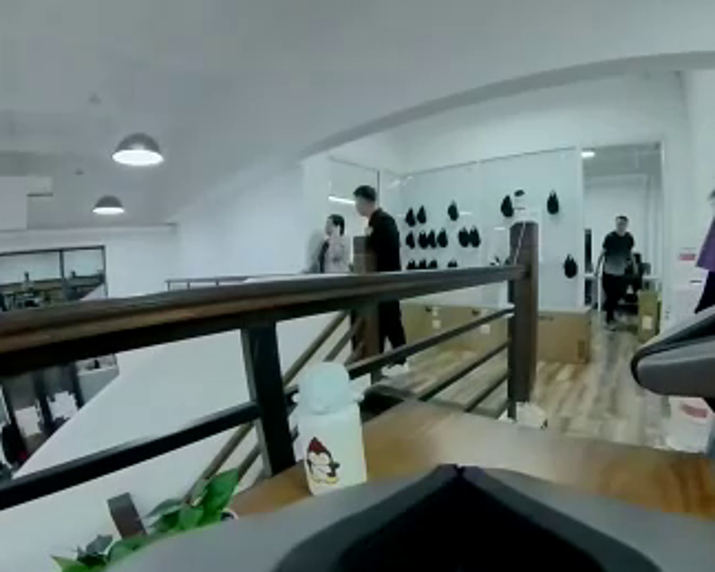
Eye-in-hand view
how much behind the white bottle @ (329, 427) is the point at (327, 89)
Answer in a sentence.
My estimate is 2.30 m.
Compute the norm of the vector from the point at (654, 102) to the white bottle @ (329, 427). Tell me briefly.
Somewhere around 3.97 m.
Estimate depth: the point at (574, 43). Tell me briefly.
Approximately 1.36 m.
does the point at (159, 175) sit closer to the lens than the point at (654, 102) does
Write 1 for yes and 0 for no.
0
Note to self: check how much farther the point at (510, 272) is from the camera than the point at (709, 341). Tell me briefly.
1.41 m behind.
i need the depth for the point at (307, 56)
Tell me briefly.
Roughly 2.82 m from the viewpoint.
